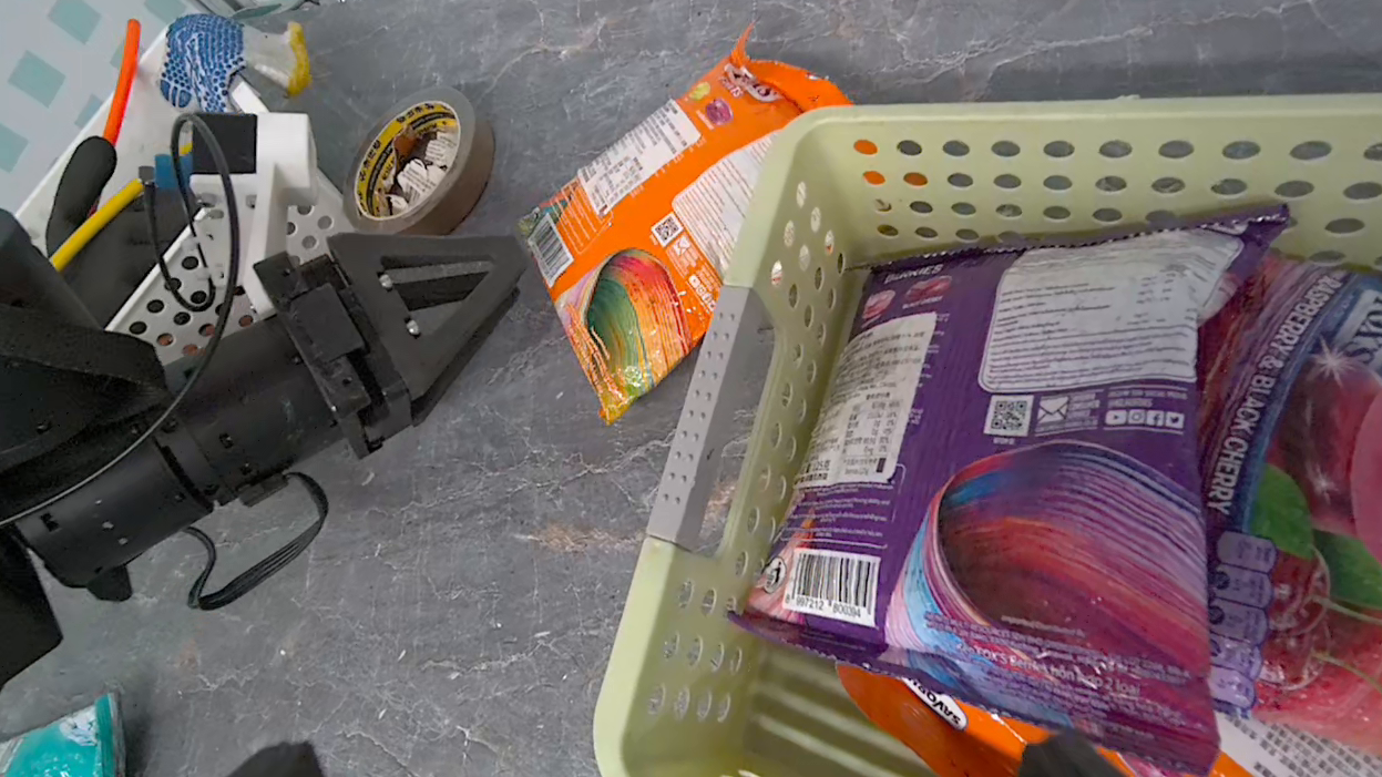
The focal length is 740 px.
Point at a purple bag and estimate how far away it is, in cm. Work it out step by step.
Location: (991, 550)
Edges: (970, 700), (1117, 236)
Size in the image = sqrt((1117 - 970)^2 + (700 - 236)^2) = 487 px
Actual size: about 13.4 cm
Depth = focal length * actual size / size in the image = 740 * 13.4 / 487 = 20.4 cm
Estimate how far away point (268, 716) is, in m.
0.371
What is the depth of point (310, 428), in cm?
30.0
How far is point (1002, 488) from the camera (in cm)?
20.3
